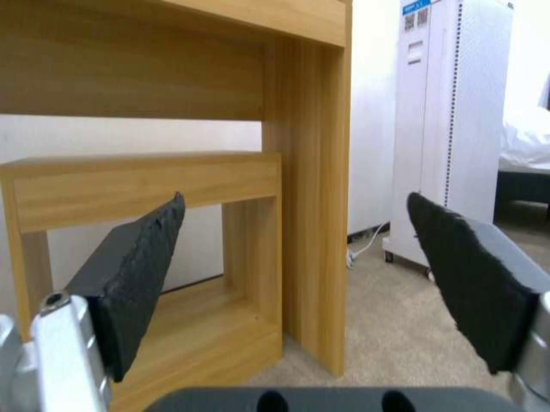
Q1. How long would a straight line from the surface at x=82, y=177 to the surface at x=24, y=196 be?
[A] 0.08 meters
[B] 0.16 meters
A1. A

Q2. For this image, determine the depth of the surface at x=194, y=117.
[A] 3.37 meters
[B] 1.63 meters
[C] 0.79 meters
A2. C

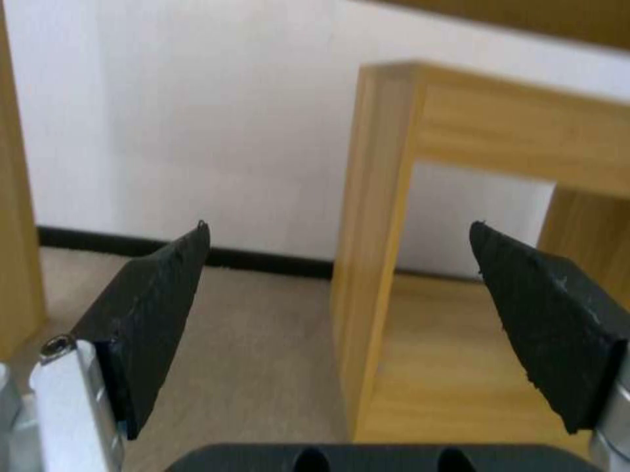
Q3. How long would a straight line from the surface at x=210, y=302 to the surface at x=147, y=233 be?
[A] 0.05 meters
[B] 0.15 meters
[C] 0.29 meters
[D] 0.08 meters
A3. C

Q4. For this image, determine the depth of the surface at x=128, y=223.
[A] 0.91 meters
[B] 1.82 meters
[C] 0.45 meters
[D] 3.66 meters
A4. A

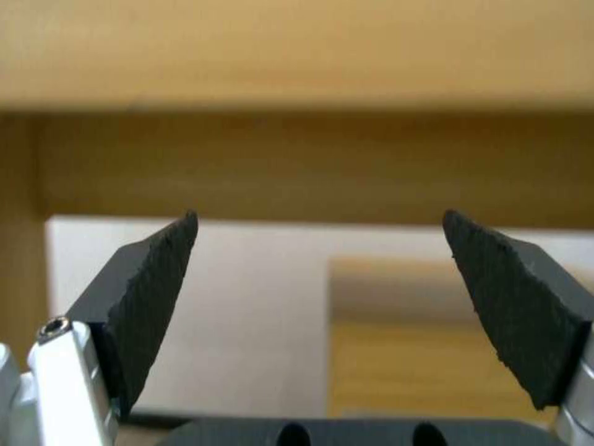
Q5. How long would a straight line from the surface at x=111, y=34 to the surface at x=463, y=373 be?
[A] 0.24 meters
[B] 0.44 meters
A5. B

Q6. For this image, determine the depth of the surface at x=111, y=34.
[A] 0.38 meters
[B] 0.08 meters
[C] 0.13 meters
[D] 0.22 meters
A6. D

